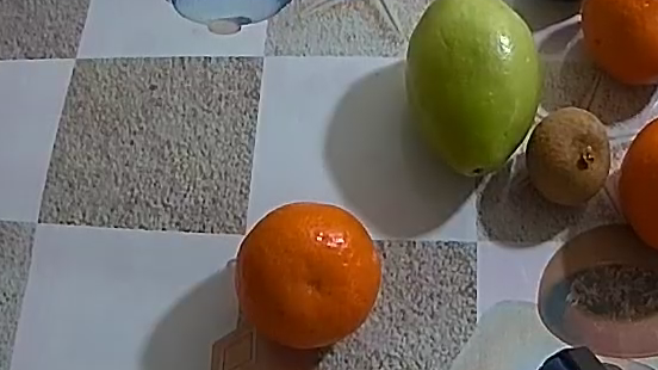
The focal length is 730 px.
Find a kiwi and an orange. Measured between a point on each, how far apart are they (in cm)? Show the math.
Kiwi: at (570, 156), depth ~ 17.6 cm
Orange: at (305, 259), depth ~ 16.9 cm
Difference in the image plane ~ 7.5 cm
Depth difference = 17.6 - 16.9 = 0.7 cm
Distance = sqrt(difference in the image plane**2 + depth difference**2) = sqrt(7.5**2 + 0.7**2) = 7.5 cm
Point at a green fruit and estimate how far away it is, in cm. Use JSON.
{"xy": [471, 49], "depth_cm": 18.2}
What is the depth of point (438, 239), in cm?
19.6
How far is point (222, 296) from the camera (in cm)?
20.1
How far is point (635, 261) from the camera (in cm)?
18.0
